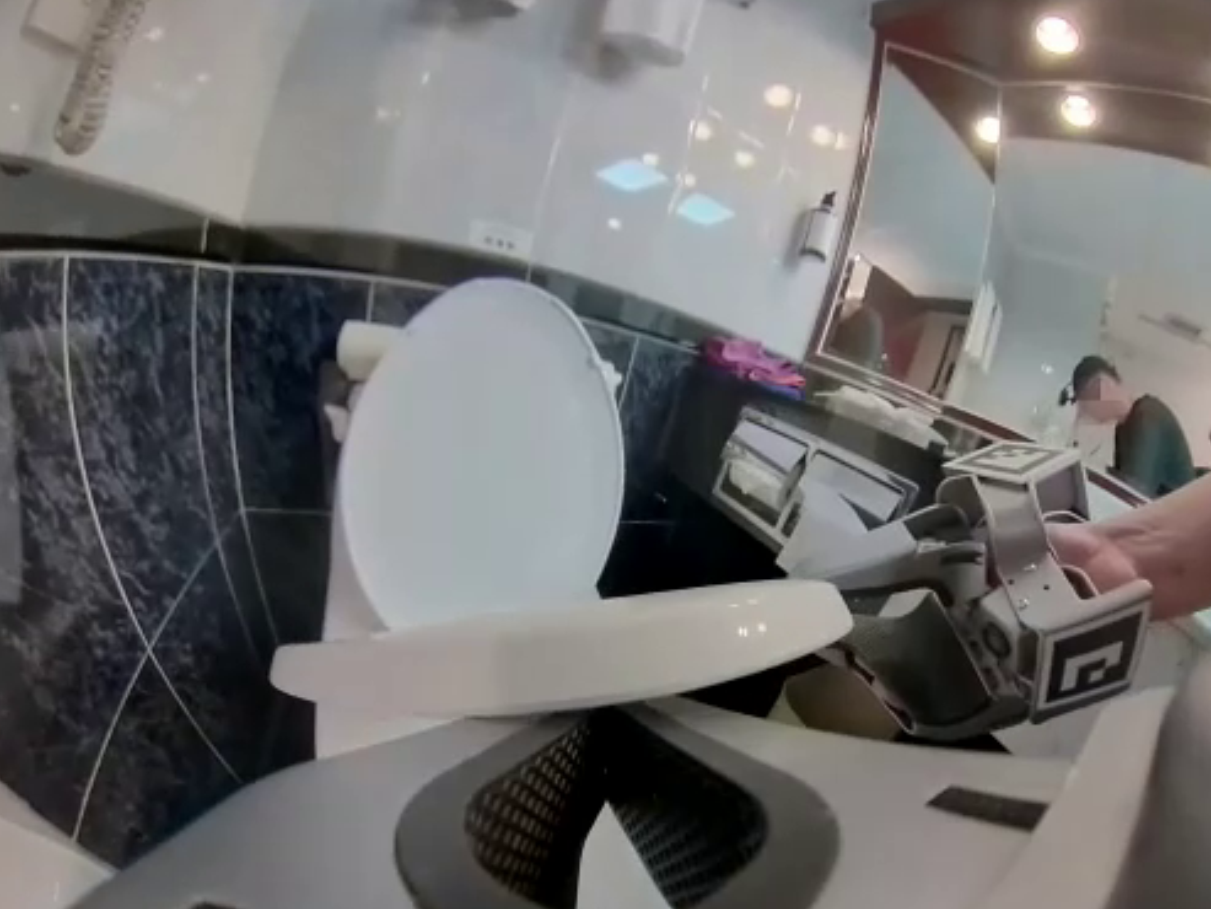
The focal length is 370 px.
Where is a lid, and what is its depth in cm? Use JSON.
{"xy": [480, 475], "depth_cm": 43.7}
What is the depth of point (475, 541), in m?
0.45
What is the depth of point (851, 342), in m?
0.79
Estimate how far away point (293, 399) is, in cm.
48.5
